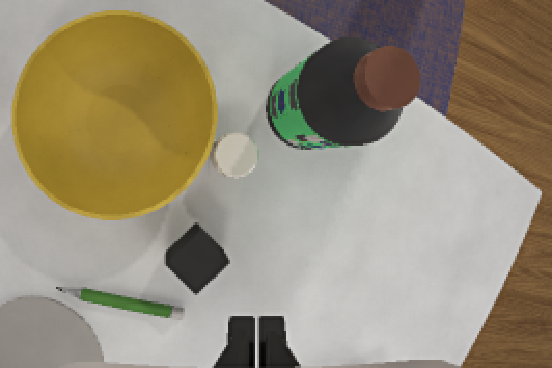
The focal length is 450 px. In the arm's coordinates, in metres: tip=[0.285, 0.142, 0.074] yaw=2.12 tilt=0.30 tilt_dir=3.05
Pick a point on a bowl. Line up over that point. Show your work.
Bowl: at (115, 115)
Going straight down, the gripper lands at: (217, 255)
Gap right in the image ≈ -0.070 m
Gap up in the image ≈ 0.097 m
Image right, in the arm's axes = (cos(yaw), sin(yaw)) = (cos(2.12), sin(2.12)) = (-0.522, 0.853)
Image up, in the arm's axes = (-sin(yaw), cos(yaw)) = (-0.853, -0.522)
Move = gap right × image right + gap up × image up = -0.070 × (-0.522, 0.853) + 0.097 × (-0.853, -0.522) = (-0.046, -0.110) m
New position = tip + move = (0.285, 0.142) + (-0.046, -0.110) = (0.239, 0.032) m
Distance to move = √((-0.046)² + (-0.110)²) = 0.119 m
Lined up to begin with (within 0.02 m)? 0.119 ≥ 0.02, so no
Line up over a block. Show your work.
Block: at (196, 258)
Going straight down, the gripper lands at: (217, 255)
Gap right in the image ≈ -0.014 m
Gap up in the image ≈ -0.002 m
Image right, in the arm's axes = (cos(yaw), sin(yaw)) = (cos(2.12), sin(2.12)) = (-0.522, 0.853)
Image up, in the arm's axes = (-sin(yaw), cos(yaw)) = (-0.853, -0.522)
Move = gap right × image right + gap up × image up = -0.014 × (-0.522, 0.853) + (-0.002) × (-0.853, -0.522) = (0.009, -0.011) m
New position = tip + move = (0.285, 0.142) + (0.009, -0.011) = (0.294, 0.131) m
Distance to move = √(0.009² + (-0.011)²) = 0.014 m
Lined up to begin with (within 0.02 m)? 0.014 < 0.02, so yes
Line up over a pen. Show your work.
Pen: at (125, 302)
Going straight down, the gripper lands at: (217, 255)
Gap right in the image ≈ -0.066 m
Gap up in the image ≈ -0.041 m
Image right, in the arm's axes = (cos(yaw), sin(yaw)) = (cos(2.12), sin(2.12)) = (-0.522, 0.853)
Image up, in the arm's axes = (-sin(yaw), cos(yaw)) = (-0.853, -0.522)
Move = gap right × image right + gap up × image up = -0.066 × (-0.522, 0.853) + (-0.041) × (-0.853, -0.522) = (0.069, -0.035) m
New position = tip + move = (0.285, 0.142) + (0.069, -0.035) = (0.354, 0.107) m
Distance to move = √(0.069² + (-0.035)²) = 0.077 m
Lined up to begin with (within 0.02 m)? 0.077 ≥ 0.02, so no
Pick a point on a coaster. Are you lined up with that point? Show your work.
Coaster: at (34, 344)
Going straight down, the gripper lands at: (217, 255)
Gap right in the image ≈ -0.145 m
Gap up in the image ≈ -0.079 m
Image right, in the arm's axes = (cos(yaw), sin(yaw)) = (cos(2.12), sin(2.12)) = (-0.522, 0.853)
Image up, in the arm's axes = (-sin(yaw), cos(yaw)) = (-0.853, -0.522)
Move = gap right × image right + gap up × image up = -0.145 × (-0.522, 0.853) + (-0.079) × (-0.853, -0.522) = (0.143, -0.082) m
New position = tip + move = (0.285, 0.142) + (0.143, -0.082) = (0.428, 0.060) m
Distance to move = √(0.143² + (-0.082)²) = 0.165 m
Lined up (within 0.02 m)? 0.165 ≥ 0.02, so no
